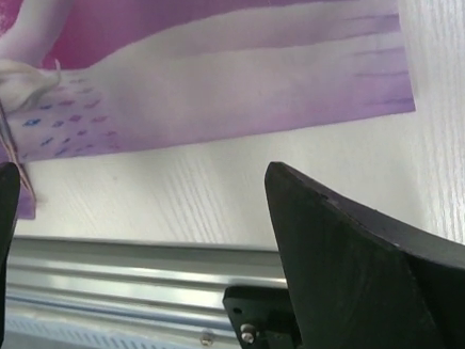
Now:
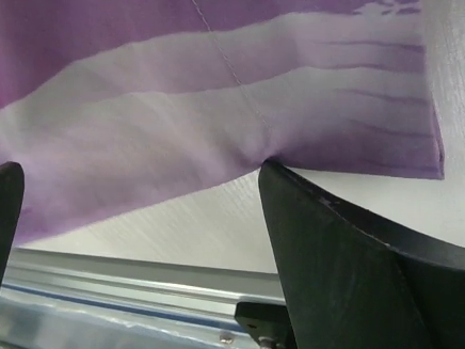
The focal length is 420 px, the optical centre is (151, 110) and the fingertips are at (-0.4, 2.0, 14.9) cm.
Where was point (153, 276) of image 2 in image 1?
[143, 262]
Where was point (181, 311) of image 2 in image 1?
[167, 308]
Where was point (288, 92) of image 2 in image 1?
[315, 60]
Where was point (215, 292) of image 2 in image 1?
[205, 278]
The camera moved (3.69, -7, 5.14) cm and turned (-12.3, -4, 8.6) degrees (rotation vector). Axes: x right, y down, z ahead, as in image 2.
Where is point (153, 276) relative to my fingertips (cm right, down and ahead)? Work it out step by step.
Same point in image 1: (143, 262)
Lens distortion: small
With the camera's turn undone = (143, 262) rotated by (12.3, 4, -8.6) degrees = (187, 164)
Disparity in y = 164 - 276 = -112 px
Pixels from centre = 164 - 110 = 54 px
Depth = (focal length * move down - pixels from centre * move ahead) / disparity = (420 * (-7) - 54 * 5.14) / (-112) = (-2940 - 277.56) / (-112) = -3217.56 / (-112) = 28.7 cm
Right of the camera = (x - centre x) * depth / focal length = (153 - 151) * 28.7 / 420 = 0.1 cm
Down from the camera = (y - centre y) * depth / focal length = (276 - 110) * 28.7 / 420 = 11.3 cm
Offset = (right, down, depth) - fingertips = (0.1, 11.3, 28.7) - (-0.4, 2.0, 14.9) = (0.5, 9.3, 13.8) cm
If I closed now, would that point be between the fingertips? no
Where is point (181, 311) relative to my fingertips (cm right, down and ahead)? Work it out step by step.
Same point in image 1: (167, 308)
Lens distortion: small
With the camera's turn undone = (167, 308) rotated by (12.3, 4, -8.6) degrees = (215, 201)
Disparity in y = 201 - 311 = -110 px
Pixels from centre = 201 - 110 = 91 px
Depth = (focal length * move down - pixels from centre * move ahead) / disparity = (420 * (-7) - 91 * 5.14) / (-110) = (-2940 - 467.74) / (-110) = -3407.74 / (-110) = 31.0 cm
Right of the camera ≈ 2.3 cm
Down from the camera ≈ 15.0 cm
Offset = (right, down, depth) - fingertips = (2.3, 15.0, 31.0) - (-0.4, 2.0, 14.9) = (2.7, 13.0, 16.1) cm
If I closed now, would that point be between the fingertips? no
